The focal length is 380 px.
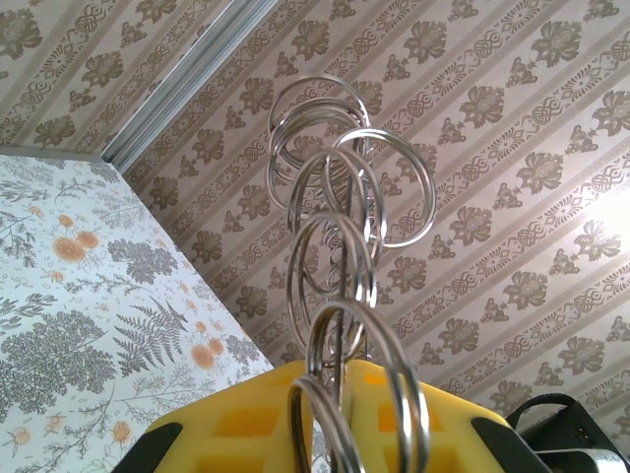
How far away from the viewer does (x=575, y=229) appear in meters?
0.613

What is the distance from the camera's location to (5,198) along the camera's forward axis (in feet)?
1.604

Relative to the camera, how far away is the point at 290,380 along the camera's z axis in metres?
0.080

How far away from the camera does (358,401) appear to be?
0.070 m

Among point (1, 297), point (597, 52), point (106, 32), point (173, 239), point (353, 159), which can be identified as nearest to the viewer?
point (353, 159)

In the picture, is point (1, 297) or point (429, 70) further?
point (429, 70)

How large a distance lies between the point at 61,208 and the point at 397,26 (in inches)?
23.59

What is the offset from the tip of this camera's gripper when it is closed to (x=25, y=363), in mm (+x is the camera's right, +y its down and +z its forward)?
(-294, 91, 285)

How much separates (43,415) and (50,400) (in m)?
0.016

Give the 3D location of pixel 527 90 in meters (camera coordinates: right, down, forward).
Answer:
(0.331, -0.233, 0.603)

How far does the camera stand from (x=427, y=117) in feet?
2.108

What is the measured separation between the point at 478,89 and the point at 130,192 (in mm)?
640

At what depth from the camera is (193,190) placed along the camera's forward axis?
759mm

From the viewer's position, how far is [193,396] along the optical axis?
514mm

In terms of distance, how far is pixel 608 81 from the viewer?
57.6 centimetres

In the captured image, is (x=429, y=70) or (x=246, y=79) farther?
(x=246, y=79)

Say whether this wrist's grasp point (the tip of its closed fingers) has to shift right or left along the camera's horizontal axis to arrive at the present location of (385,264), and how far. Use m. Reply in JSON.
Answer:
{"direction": "right", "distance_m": 0.118}

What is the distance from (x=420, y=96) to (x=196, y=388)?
572 millimetres

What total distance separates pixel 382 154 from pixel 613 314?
45.9 centimetres

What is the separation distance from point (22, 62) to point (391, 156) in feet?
1.784

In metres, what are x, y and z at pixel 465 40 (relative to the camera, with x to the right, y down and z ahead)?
(0.237, -0.317, 0.615)

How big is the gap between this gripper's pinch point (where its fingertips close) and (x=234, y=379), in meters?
0.554

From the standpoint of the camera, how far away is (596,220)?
1.982 feet

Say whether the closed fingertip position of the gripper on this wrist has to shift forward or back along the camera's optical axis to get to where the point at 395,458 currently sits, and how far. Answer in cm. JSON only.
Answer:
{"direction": "back", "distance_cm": 3.5}

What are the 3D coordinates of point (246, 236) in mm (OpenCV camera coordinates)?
(-139, 0, 743)

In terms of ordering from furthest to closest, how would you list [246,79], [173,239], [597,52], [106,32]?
[173,239] > [246,79] > [597,52] > [106,32]
